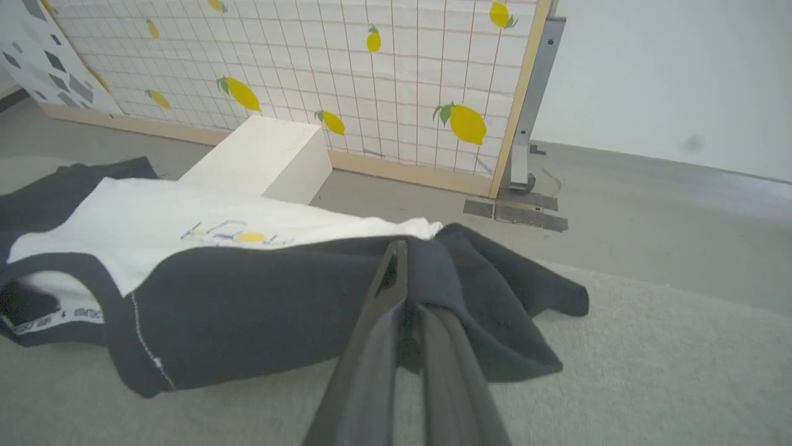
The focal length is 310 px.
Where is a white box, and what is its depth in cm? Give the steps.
Position in the image: (265, 158)
Edge pixels: (213, 149), (331, 168)
Apparent size = sqrt((331 - 213)^2 + (168 - 149)^2) = 120 px
Real size: about 30.2 cm
Distance from the camera = focal length * real size / apparent size = 310 * 30.2 / 120 = 78.0 cm
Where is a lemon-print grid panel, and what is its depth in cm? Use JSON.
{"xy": [371, 81], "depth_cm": 66.6}
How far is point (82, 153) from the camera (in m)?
1.06
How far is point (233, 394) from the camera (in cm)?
18.2
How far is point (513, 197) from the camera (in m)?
0.80
